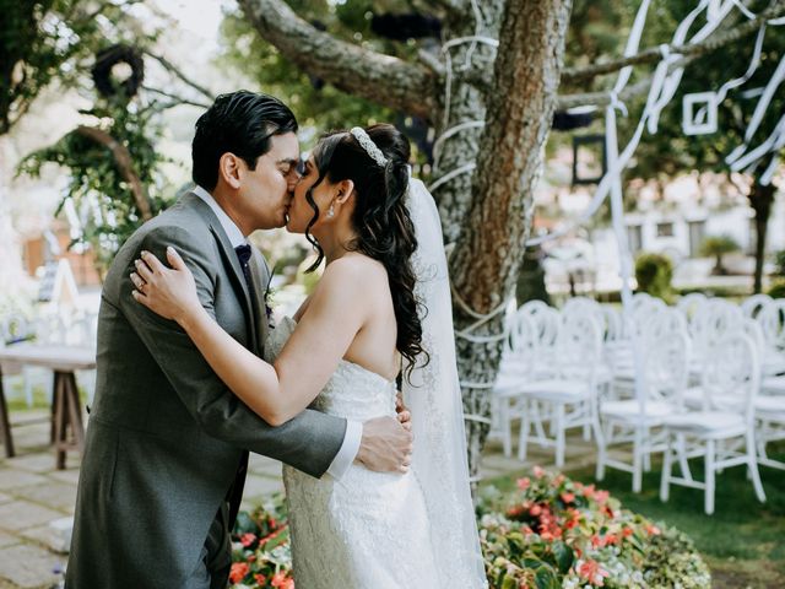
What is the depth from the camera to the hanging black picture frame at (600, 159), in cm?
668.2
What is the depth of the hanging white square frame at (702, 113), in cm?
499.2
